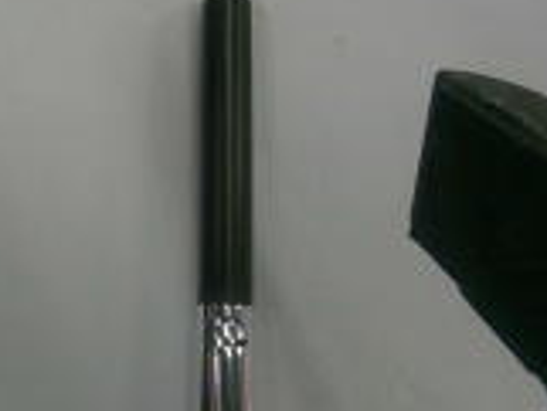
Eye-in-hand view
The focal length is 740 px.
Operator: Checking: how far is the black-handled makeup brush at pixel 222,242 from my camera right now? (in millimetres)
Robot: I'd say 162 millimetres.
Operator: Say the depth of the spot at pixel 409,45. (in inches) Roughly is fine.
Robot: It's about 7 inches away.
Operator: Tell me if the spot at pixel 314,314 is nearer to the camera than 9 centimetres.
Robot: no
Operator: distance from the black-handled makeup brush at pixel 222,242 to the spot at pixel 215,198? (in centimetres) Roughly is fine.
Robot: Roughly 1 centimetre in a straight line.
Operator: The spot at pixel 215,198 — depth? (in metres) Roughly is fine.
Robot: 0.16 metres, roughly.
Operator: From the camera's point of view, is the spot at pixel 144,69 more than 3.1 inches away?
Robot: yes
